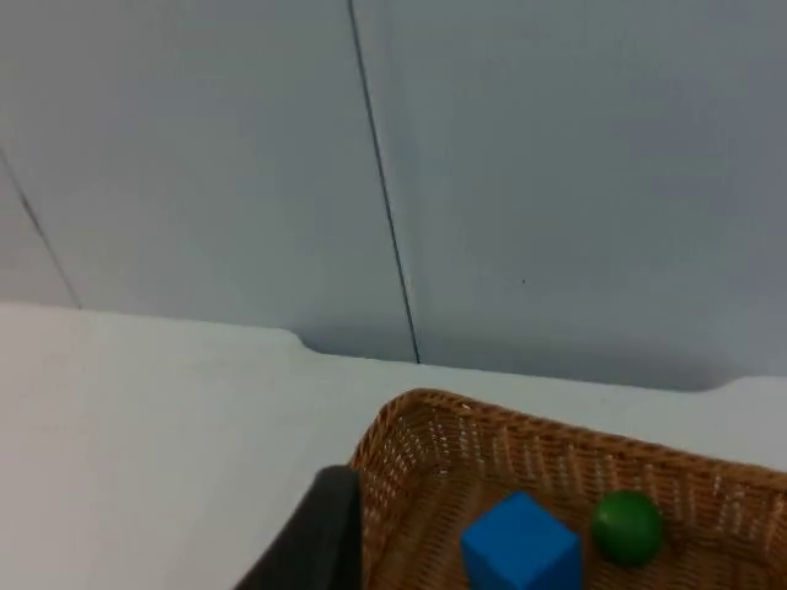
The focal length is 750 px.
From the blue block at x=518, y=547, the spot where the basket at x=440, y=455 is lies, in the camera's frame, 36 mm to the left, 29 mm up and 128 mm forward.
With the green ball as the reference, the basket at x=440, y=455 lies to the left in the picture.
